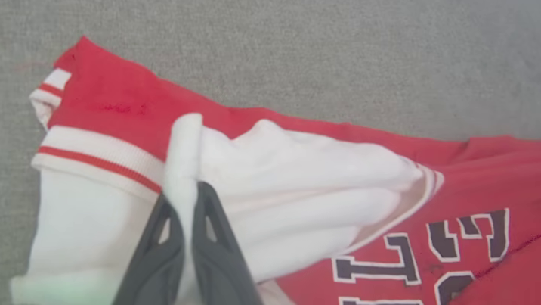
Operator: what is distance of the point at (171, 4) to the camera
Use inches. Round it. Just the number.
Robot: 8
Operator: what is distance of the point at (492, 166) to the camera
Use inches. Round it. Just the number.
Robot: 11
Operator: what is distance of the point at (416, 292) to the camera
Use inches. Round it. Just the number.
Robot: 9
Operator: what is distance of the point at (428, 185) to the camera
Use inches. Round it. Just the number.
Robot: 9
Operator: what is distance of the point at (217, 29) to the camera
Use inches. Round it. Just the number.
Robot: 9
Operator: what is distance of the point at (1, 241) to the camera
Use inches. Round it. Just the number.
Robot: 5
